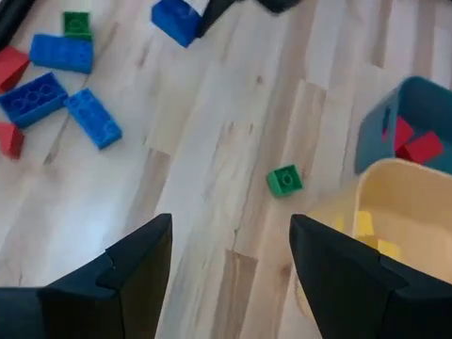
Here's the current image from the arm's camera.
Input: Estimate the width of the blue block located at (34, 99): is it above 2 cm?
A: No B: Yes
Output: B
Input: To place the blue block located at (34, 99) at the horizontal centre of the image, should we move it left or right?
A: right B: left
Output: A
